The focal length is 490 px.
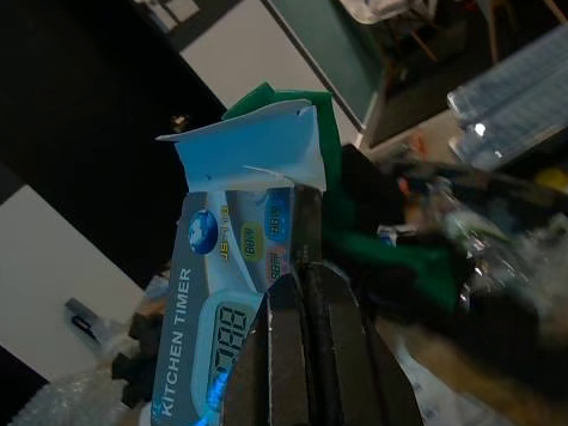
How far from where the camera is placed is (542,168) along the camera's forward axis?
432 mm

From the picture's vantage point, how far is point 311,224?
13.5 cm

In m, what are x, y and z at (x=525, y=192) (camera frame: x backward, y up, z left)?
(-0.341, 0.015, -0.167)

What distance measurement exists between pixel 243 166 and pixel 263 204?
1.6 cm

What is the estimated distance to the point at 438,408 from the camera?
0.29 metres

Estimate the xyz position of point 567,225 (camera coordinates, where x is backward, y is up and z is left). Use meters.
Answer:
(-0.286, -0.007, -0.164)

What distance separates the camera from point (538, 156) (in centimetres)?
42.9

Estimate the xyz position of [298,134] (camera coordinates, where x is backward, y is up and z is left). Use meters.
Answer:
(-0.134, 0.022, -0.004)

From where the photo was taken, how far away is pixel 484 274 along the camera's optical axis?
316mm

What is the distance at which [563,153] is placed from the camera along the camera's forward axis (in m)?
0.43

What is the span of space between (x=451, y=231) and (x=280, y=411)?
12.21 inches

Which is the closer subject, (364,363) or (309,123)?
(364,363)

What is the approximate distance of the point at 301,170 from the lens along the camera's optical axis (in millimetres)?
135

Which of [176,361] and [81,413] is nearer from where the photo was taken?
[176,361]

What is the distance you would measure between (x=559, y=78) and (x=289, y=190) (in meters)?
0.44

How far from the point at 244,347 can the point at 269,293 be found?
0.068ft

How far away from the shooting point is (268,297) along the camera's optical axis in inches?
3.91

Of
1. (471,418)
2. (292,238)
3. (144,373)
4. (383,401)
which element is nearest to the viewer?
(383,401)

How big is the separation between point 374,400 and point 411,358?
0.32 m

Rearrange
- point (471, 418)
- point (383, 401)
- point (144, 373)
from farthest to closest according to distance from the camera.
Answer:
point (144, 373), point (471, 418), point (383, 401)

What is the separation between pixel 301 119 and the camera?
13.2 centimetres

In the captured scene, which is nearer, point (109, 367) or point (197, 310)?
point (197, 310)
